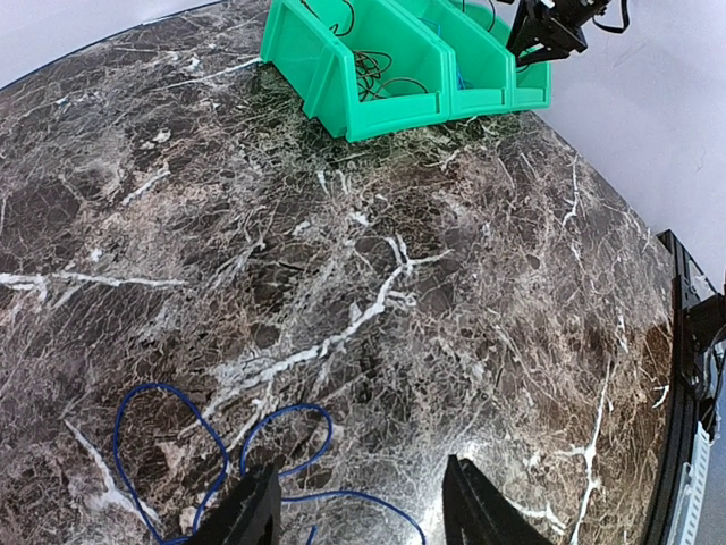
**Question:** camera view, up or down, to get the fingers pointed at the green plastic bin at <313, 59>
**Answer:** Up.

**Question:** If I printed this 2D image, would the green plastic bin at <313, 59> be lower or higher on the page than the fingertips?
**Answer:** Higher.

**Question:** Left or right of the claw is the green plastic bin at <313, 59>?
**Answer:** Left.

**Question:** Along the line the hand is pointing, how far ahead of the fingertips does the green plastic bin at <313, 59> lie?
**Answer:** 27.1 cm.

